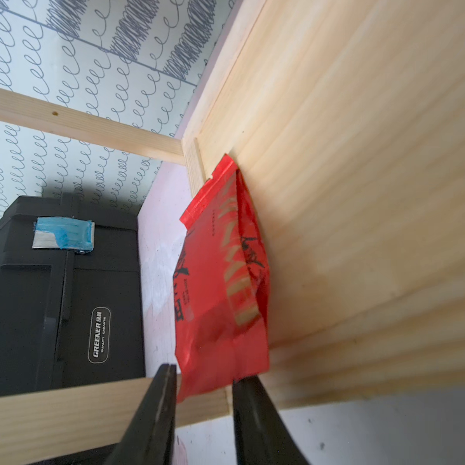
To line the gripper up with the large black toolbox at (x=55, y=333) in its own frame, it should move 15.9 cm to the left and 13.4 cm down.
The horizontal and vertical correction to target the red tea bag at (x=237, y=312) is 1.2 cm to the right and 2.4 cm up.
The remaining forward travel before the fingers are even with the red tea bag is 0.5 cm.
